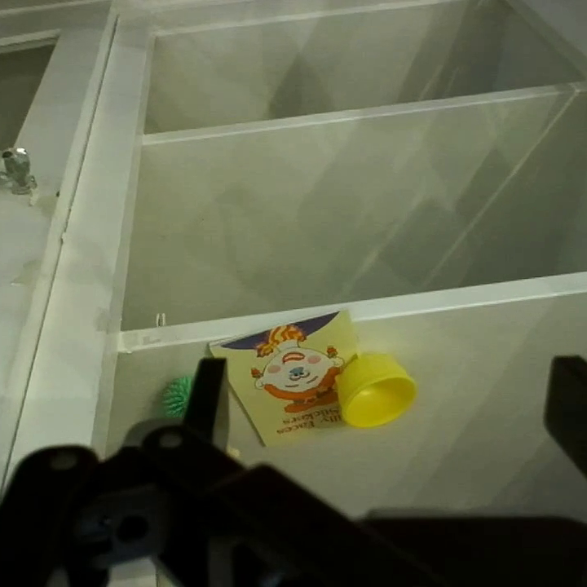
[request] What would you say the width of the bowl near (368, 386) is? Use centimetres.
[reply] about 5.9 centimetres
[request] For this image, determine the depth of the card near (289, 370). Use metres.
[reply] about 0.457 metres
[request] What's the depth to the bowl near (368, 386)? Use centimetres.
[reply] about 42.4 centimetres
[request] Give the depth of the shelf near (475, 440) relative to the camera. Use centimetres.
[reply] about 56.6 centimetres
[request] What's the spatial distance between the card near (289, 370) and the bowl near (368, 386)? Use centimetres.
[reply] about 6.5 centimetres
